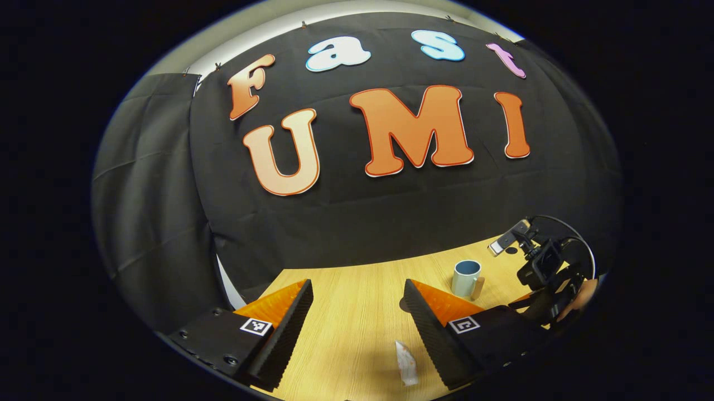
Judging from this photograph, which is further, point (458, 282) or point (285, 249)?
point (285, 249)

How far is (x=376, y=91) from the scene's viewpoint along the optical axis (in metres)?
0.487

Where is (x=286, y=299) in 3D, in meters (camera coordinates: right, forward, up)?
(-0.048, 0.102, -0.078)

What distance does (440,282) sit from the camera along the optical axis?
1.473 ft

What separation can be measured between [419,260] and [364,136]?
1.761ft

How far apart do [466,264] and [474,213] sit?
24.1cm

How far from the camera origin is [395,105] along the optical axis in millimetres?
491

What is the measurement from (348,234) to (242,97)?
2.738 ft

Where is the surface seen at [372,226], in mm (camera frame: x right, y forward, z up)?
(61, 616, -94)

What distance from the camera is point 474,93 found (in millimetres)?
416

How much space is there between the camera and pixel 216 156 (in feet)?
2.073

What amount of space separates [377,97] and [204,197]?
3.046 feet

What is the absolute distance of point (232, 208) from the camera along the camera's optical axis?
64.5 centimetres

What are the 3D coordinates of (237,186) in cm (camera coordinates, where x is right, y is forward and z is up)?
(-50.2, 64.1, 7.8)

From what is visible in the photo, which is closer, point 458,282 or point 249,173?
point 458,282

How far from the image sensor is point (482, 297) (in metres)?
0.310

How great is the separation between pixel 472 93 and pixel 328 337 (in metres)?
0.961

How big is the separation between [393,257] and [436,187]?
0.331 metres

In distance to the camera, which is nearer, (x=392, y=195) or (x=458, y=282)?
(x=458, y=282)

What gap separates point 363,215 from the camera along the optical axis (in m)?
0.608

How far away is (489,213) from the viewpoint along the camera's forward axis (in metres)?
0.531
